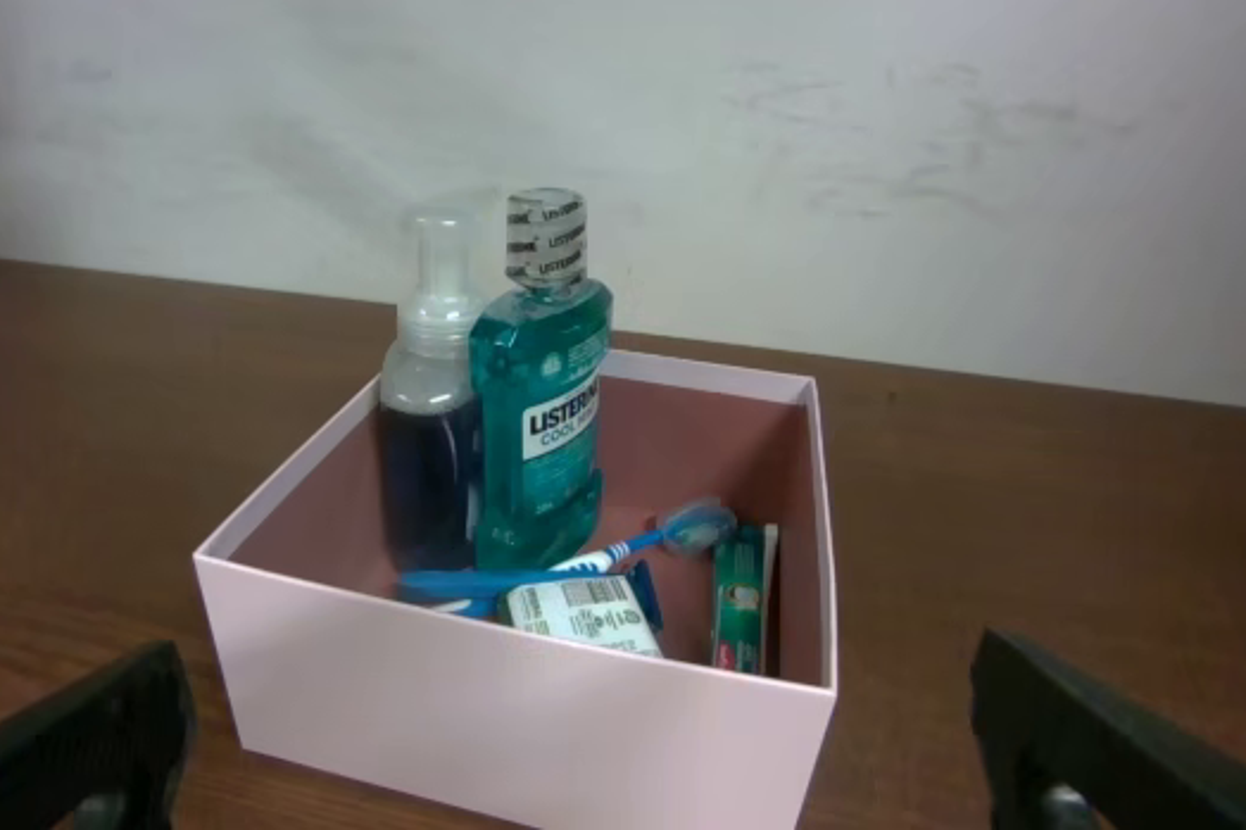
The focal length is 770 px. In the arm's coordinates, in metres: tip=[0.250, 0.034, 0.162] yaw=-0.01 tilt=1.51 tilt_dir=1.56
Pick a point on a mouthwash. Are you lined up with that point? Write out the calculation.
Mouthwash: pixel (538, 341)
Where the gripper would land if lowered straight down: below the picture
Offset right in the picture ≈ -0.009 m
Offset up in the picture ≈ 0.212 m
Picture right, in the arm's axes = (cos(yaw), sin(yaw)) = (cos(-0.01), sin(-0.01)) = (1.000, -0.010)
Picture up, in the arm's axes = (-sin(yaw), cos(yaw)) = (0.010, 1.000)
Move = offset right × picture right + offset up × picture up = -0.009 × (1.000, -0.010) + 0.212 × (0.010, 1.000) = (-0.007, 0.212) m
New position = tip + move = (0.250, 0.034) + (-0.007, 0.212) = (0.243, 0.246) m
Length of the move = √((-0.007)² + 0.212²) = 0.212 m
Lined up (within 0.02 m)? 0.212 ≥ 0.02, so no
